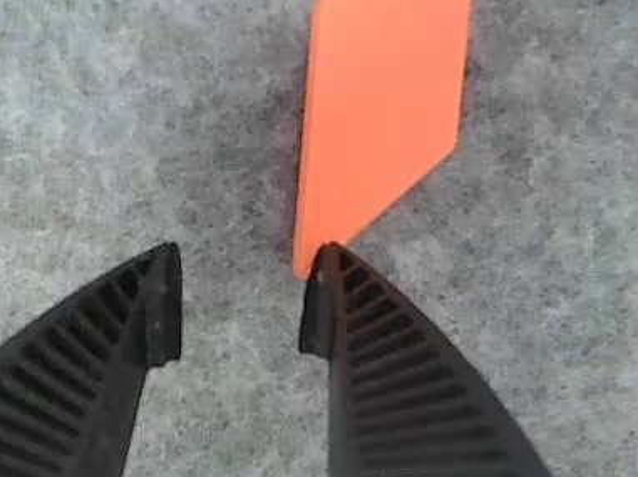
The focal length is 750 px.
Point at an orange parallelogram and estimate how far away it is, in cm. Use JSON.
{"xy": [391, 72], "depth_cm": 12.7}
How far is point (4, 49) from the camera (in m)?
0.131
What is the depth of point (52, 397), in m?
0.092
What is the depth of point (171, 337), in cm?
11.9
